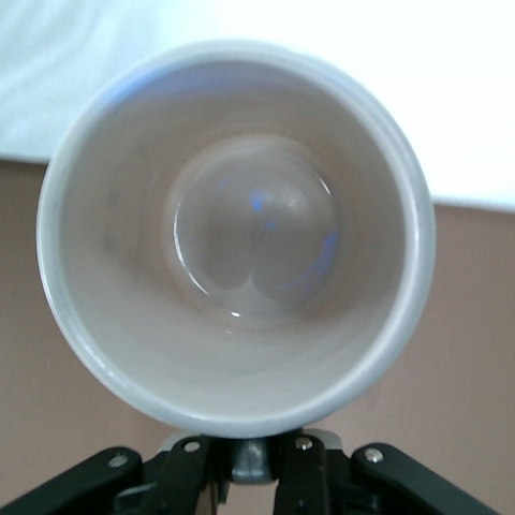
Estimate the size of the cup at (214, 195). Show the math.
Real size ~ 10.4 cm
Edges: (147, 61), (324, 416)
Size in pixels = sqrt((324 - 147)**2 + (416 - 61)**2) = 397 px
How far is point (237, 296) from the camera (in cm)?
17.6
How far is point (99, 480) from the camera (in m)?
0.101
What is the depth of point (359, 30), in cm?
20.8
